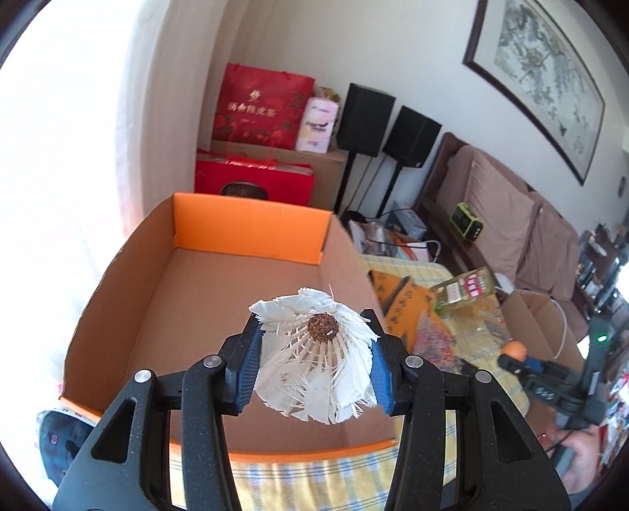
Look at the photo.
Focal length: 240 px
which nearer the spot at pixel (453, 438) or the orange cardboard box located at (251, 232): The spot at pixel (453, 438)
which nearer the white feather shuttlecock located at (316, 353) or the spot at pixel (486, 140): The white feather shuttlecock located at (316, 353)
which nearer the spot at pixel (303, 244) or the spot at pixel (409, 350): The spot at pixel (409, 350)
